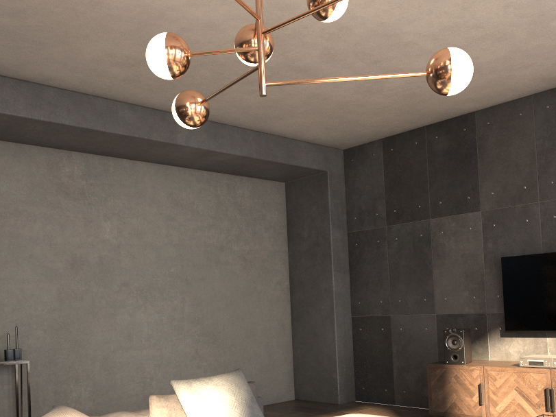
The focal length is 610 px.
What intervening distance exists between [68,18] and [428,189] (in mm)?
4050

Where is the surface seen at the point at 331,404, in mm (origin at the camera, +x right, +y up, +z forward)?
(627, -2287, 6864)

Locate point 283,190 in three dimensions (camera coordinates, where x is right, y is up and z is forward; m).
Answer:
(0.07, 0.22, 7.80)

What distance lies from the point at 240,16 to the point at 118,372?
360 centimetres

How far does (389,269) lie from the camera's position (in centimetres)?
688

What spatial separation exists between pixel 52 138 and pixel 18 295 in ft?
4.69

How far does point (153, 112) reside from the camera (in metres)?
5.74

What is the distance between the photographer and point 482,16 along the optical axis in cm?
427

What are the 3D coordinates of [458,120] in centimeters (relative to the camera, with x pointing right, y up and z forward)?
(186, 90, 643)

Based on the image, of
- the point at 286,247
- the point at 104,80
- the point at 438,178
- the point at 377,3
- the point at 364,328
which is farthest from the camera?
the point at 286,247

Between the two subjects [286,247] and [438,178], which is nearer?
[438,178]

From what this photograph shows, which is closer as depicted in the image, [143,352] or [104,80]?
[104,80]

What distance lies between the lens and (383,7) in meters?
4.09

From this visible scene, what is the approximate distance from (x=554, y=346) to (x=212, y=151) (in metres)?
3.75

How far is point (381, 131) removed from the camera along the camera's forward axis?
22.5ft

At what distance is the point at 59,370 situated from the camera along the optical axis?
545cm

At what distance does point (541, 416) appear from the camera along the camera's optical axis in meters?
2.88

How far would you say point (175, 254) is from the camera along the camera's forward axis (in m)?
6.53

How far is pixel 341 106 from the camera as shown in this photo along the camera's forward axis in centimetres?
596

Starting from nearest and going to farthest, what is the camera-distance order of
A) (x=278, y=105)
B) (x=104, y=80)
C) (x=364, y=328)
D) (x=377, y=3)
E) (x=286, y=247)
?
(x=377, y=3) → (x=104, y=80) → (x=278, y=105) → (x=364, y=328) → (x=286, y=247)

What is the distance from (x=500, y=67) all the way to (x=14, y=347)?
479 centimetres

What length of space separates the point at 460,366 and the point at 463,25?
299 centimetres
